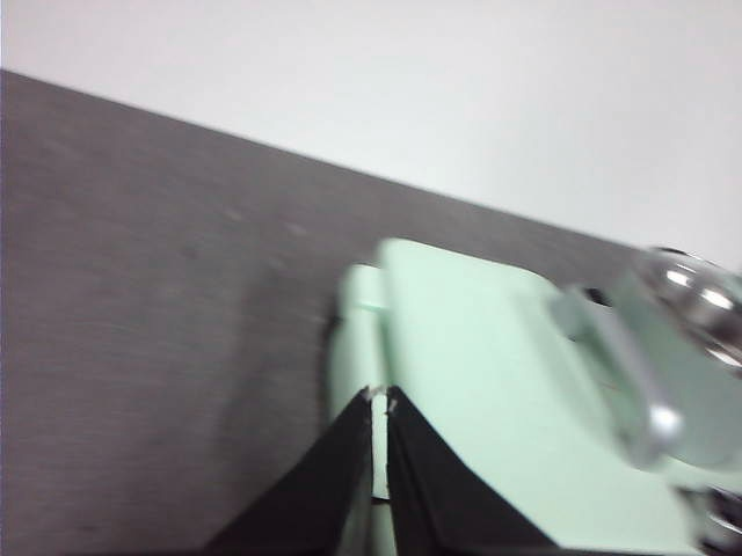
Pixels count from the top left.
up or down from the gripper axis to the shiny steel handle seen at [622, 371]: down
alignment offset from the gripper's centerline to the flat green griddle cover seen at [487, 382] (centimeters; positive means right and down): 6.4, 10.0
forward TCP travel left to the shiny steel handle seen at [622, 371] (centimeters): 18.2
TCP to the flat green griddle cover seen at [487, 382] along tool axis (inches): 6.7
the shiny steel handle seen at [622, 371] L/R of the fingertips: right
